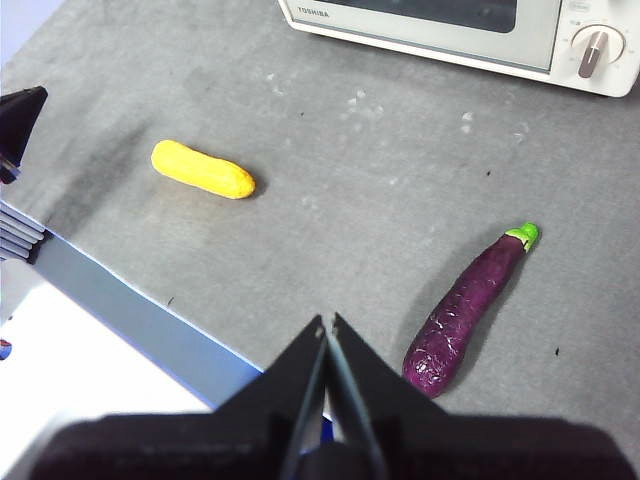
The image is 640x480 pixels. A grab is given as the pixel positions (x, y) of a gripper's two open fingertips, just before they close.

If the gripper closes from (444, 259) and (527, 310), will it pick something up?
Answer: Yes

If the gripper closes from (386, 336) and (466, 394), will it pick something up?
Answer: No

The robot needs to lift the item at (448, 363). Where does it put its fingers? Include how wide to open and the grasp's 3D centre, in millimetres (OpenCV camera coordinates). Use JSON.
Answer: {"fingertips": [[442, 283], [504, 317]], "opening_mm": 53, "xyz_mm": [116, 49, 362]}

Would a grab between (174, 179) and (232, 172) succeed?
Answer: No

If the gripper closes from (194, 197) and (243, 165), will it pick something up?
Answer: Yes

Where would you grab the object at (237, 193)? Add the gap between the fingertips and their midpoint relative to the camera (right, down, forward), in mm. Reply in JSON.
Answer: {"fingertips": [[195, 198], [221, 157]], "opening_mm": 55, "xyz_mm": [-131, -67, 496]}

